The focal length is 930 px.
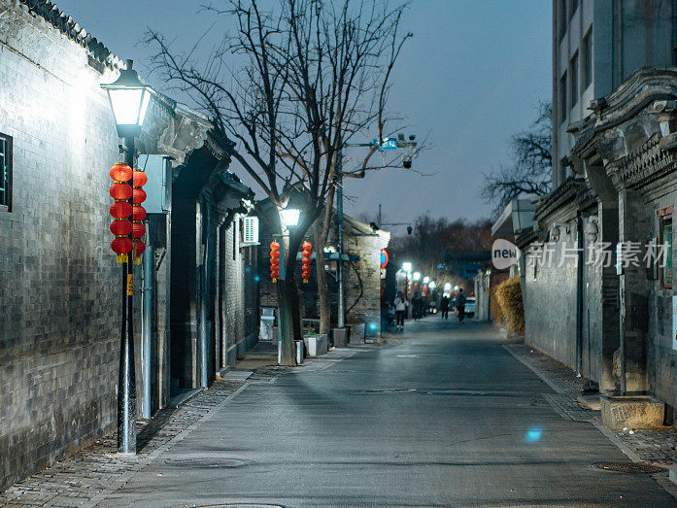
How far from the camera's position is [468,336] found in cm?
4166

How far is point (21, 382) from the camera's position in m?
9.06

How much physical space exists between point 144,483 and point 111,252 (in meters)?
4.34

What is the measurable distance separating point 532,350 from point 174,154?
18.6 m

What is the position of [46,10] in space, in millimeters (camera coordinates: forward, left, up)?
(9586, 3019, 2517)

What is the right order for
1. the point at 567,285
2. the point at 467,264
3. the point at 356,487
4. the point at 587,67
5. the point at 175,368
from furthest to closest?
the point at 467,264, the point at 587,67, the point at 567,285, the point at 175,368, the point at 356,487

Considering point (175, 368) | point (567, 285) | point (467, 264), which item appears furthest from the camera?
point (467, 264)

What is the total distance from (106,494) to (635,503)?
15.8ft

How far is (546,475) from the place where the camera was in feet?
31.5

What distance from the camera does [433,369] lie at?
23.1m

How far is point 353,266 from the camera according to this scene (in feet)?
142

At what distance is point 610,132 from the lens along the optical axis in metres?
14.3

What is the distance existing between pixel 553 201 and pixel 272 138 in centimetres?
796

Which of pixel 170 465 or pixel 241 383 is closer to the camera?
pixel 170 465

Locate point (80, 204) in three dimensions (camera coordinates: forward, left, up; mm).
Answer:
(11147, 3100, 594)

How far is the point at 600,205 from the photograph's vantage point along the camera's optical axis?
56.8ft

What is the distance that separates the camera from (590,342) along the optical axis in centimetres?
1998

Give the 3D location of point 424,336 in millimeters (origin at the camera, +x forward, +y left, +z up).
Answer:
(42218, -3895, -3722)

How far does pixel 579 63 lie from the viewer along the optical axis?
101ft

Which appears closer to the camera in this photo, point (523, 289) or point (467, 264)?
point (523, 289)

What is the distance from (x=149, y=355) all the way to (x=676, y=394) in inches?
297

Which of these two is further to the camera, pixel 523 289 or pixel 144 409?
pixel 523 289

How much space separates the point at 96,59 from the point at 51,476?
5232 millimetres
